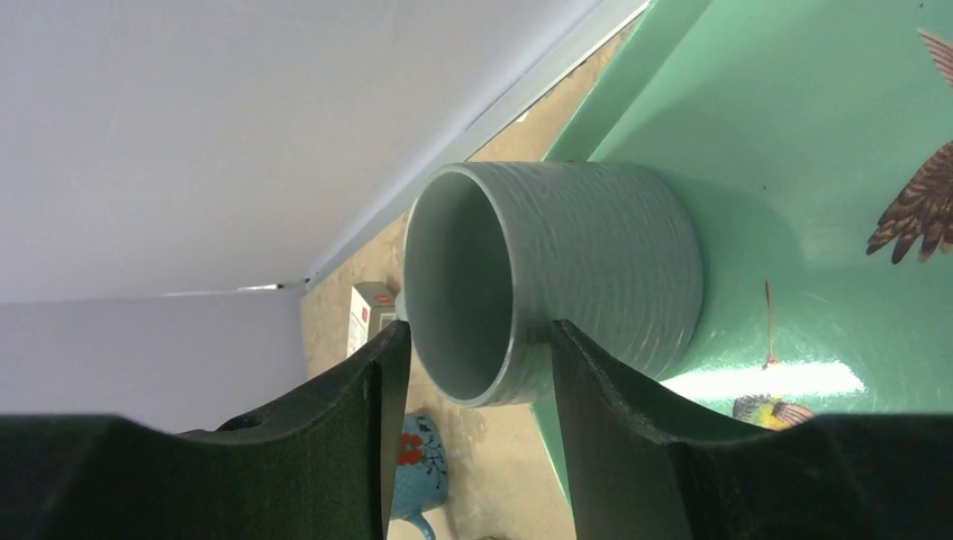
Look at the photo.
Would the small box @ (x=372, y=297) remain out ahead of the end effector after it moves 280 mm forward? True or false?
False.
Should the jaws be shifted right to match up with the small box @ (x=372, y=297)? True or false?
False.
